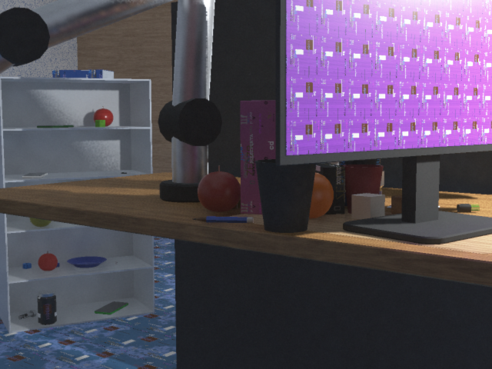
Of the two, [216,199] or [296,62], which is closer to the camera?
[296,62]

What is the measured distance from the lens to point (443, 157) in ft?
5.086

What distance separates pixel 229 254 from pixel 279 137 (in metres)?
1.164

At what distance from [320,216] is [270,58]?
2.586 feet

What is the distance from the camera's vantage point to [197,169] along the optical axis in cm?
136.5

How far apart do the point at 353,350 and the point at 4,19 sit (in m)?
1.108

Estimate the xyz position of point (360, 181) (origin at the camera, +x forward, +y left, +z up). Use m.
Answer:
(1.164, -0.189, 0.006)

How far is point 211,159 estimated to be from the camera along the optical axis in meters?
1.972

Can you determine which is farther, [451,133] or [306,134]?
[451,133]

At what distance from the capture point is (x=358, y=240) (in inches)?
37.18

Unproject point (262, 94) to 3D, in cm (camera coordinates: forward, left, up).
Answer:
(184.4, -4.3, 23.4)

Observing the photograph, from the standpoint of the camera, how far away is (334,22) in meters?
0.868

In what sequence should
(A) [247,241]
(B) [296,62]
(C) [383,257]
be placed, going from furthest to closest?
(A) [247,241], (C) [383,257], (B) [296,62]

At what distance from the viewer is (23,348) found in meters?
2.433

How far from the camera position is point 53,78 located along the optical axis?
2594 millimetres

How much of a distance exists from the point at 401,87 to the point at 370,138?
9.2 centimetres

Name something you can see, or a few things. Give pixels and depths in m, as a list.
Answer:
- block (367,205): 1.113 m

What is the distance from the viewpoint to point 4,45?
1.159m
